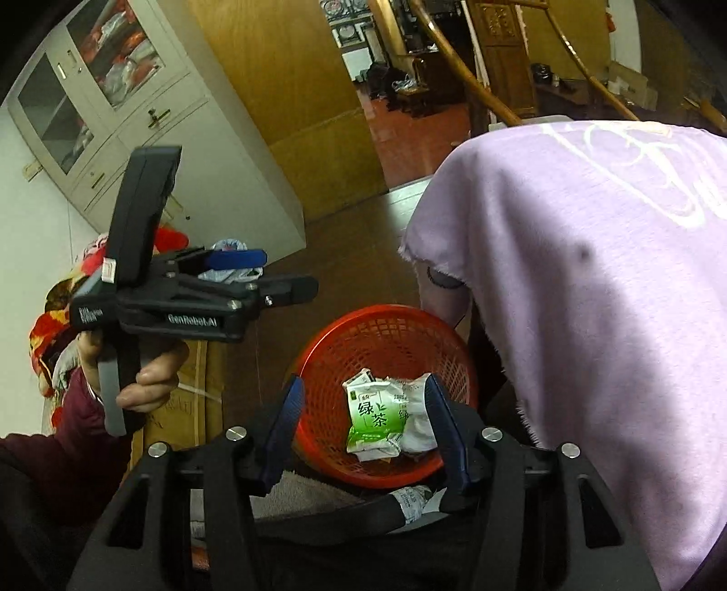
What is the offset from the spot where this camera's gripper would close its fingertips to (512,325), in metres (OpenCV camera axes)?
(0.078, -0.028, 0.007)

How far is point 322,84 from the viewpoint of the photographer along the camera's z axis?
0.981 m

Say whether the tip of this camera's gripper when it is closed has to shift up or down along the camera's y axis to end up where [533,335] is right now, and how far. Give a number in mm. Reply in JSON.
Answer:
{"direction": "up", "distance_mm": 24}

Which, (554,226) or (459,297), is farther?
(459,297)

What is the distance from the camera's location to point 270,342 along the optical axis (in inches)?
41.65

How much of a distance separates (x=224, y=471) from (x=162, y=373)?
4.74 inches

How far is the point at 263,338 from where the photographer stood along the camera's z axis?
1.080 m

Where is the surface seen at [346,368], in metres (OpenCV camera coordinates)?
(-0.026, 0.081, 0.382)

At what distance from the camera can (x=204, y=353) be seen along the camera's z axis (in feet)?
3.045

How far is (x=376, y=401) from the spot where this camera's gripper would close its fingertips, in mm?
217

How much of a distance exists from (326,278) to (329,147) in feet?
2.319

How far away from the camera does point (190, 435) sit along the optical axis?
68.5 cm

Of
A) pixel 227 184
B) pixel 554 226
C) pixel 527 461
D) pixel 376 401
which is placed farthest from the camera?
pixel 227 184

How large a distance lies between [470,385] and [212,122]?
105.4 cm

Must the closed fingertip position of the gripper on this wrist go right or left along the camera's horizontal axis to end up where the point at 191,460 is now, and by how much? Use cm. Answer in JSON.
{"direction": "left", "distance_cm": 5.5}

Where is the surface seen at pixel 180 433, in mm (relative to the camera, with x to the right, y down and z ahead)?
(-559, 372, 649)

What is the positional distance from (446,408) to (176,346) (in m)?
0.163

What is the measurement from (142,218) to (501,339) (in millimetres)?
211

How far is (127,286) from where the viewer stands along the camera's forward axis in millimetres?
109

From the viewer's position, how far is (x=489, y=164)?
132mm

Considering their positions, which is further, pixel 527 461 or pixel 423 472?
pixel 423 472

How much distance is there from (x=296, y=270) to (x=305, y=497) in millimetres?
1104

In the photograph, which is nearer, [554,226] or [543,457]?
[543,457]

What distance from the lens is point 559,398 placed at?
0.350 feet

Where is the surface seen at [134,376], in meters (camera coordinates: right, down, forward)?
(-0.152, 0.044, 0.134)

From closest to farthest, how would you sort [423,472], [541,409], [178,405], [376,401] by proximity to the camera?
[541,409] < [423,472] < [376,401] < [178,405]

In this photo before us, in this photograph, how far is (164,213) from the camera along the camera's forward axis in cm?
87.7
